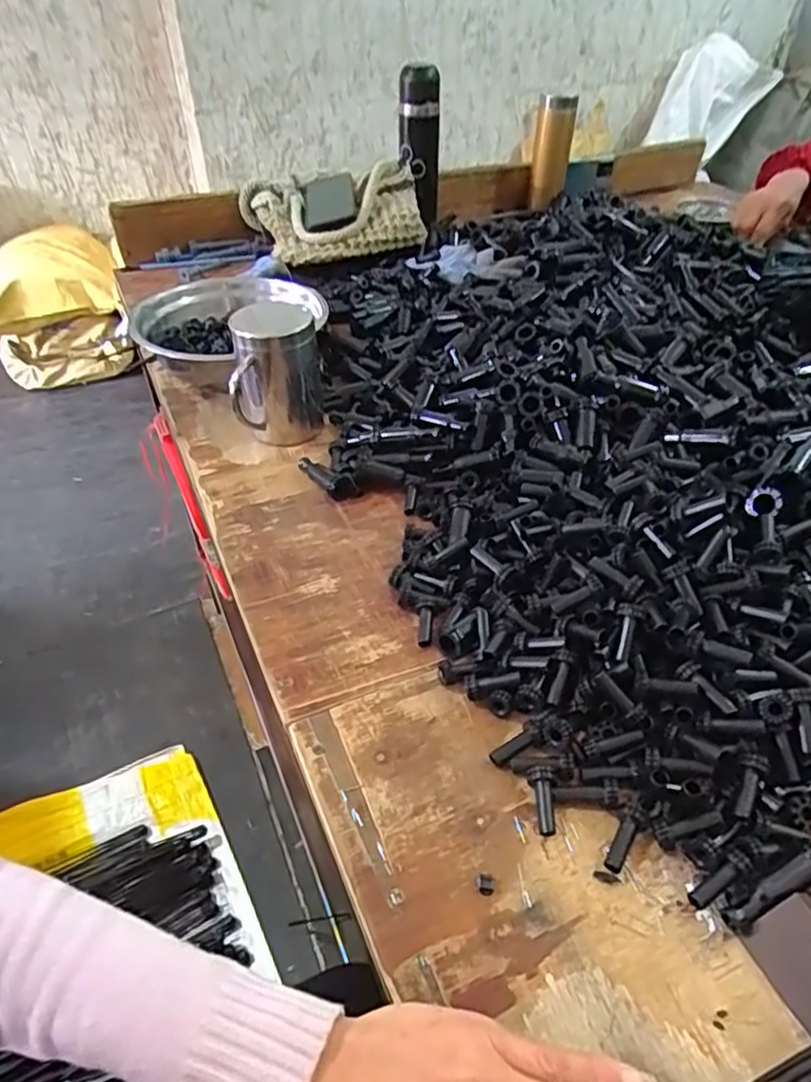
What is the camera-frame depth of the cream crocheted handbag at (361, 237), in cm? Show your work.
Opposite edges: (241, 218), (415, 191)
Real span parallel to the image plane ≈ 26.8 cm
Apparent span = sqrt((415 - 241)^2 + (218 - 191)^2) = 176 px
Focal length ≈ 670 px
Depth = focal length * real span / apparent span = 670 * 26.8 / 176 = 102.0 cm
